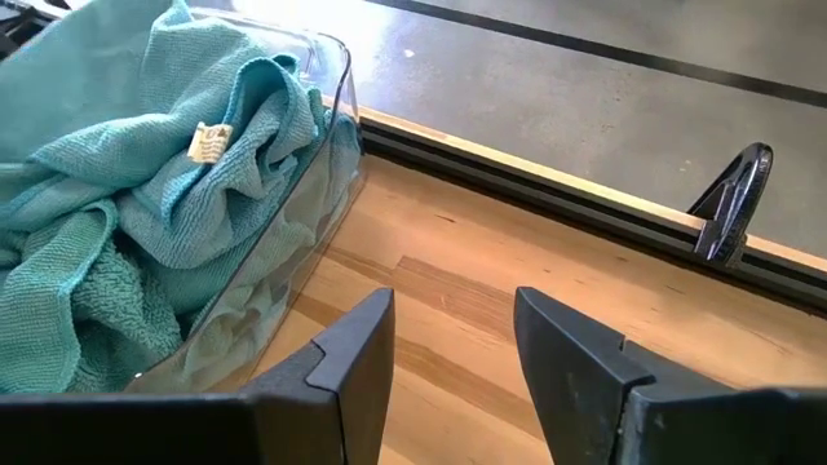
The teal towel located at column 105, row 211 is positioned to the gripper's left.
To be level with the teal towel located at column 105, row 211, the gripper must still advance 4.0 in.
